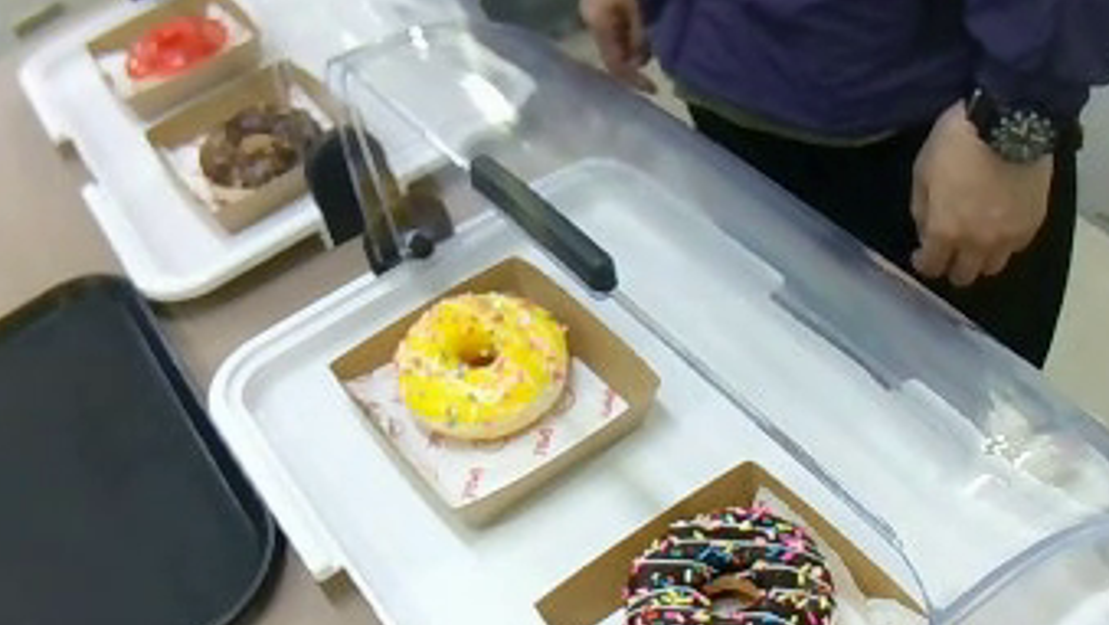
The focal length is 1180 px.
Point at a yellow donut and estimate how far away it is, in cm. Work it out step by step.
Pixel: (482, 361)
Edges: (397, 368), (567, 368)
Span in the image = 567 - 397 = 170 px
Actual span ≈ 9.2 cm
Depth = focal length · actual span / span in the image = 1180 · 9.2 / 170 = 63.9 cm
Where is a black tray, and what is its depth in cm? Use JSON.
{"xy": [44, 525], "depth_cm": 64.4}
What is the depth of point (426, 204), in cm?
68.7
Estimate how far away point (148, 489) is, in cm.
65.0
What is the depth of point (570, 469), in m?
0.607
